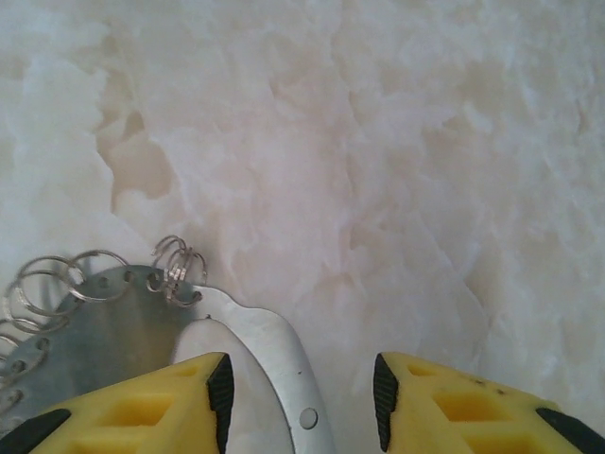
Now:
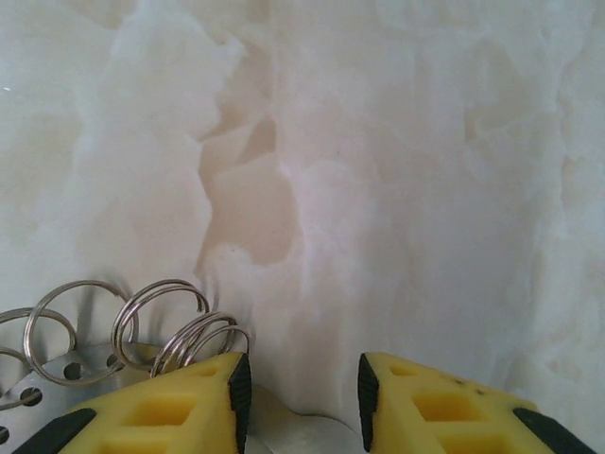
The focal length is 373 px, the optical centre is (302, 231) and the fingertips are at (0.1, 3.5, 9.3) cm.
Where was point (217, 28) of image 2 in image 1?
[87, 65]
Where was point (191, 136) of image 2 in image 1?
[87, 131]
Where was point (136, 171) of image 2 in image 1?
[58, 159]
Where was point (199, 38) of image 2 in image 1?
[76, 72]
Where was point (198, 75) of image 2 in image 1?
[82, 94]
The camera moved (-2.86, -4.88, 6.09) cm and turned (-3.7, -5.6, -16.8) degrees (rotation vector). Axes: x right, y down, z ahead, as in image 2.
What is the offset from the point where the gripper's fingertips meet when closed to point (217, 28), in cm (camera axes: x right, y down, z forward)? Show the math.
In image 1: (87, 65)
Lens distortion: small, but there's too little parallax to triangulate reliably
Depth by eye ≈ 9.8 cm
Right of the camera = (x - centre x) × depth / focal length = (217 - 302) × 9.8 / 373 = -2.2 cm
Down from the camera = (y - centre y) × depth / focal length = (28 - 231) × 9.8 / 373 = -5.3 cm
From the fingertips = (right, down, depth) - fingertips = (-2.2, -5.3, 9.8) - (0.1, 3.5, 9.3) = (-2.3, -8.8, 0.5) cm
Between the fingers? no
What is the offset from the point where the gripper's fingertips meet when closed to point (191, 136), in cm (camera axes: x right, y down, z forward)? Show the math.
In image 1: (87, 131)
Lens distortion: small
With the camera's turn undone = (87, 131) rotated by (3.7, 5.6, 16.8) degrees = (168, 58)
Disparity in y = 58 - 136 = -78 px
Pixels from centre = 58 - 231 = -173 px
Depth = (focal length × move down - pixels from centre × move ahead) / disparity = (373 × (-4.88) - (-173) × 6.09) / (-78) = (-1820.24 - (-1053.57)) / (-78) = -766.67 / (-78) = 9.8 cm
Right of the camera = (x - centre x) × depth / focal length = (191 - 302) × 9.8 / 373 = -2.9 cm
Down from the camera = (y - centre y) × depth / focal length = (136 - 231) × 9.8 / 373 = -2.5 cm
From the fingertips = (right, down, depth) - fingertips = (-2.9, -2.5, 9.8) - (0.1, 3.5, 9.3) = (-3.0, -6.0, 0.5) cm
Between the fingers? no
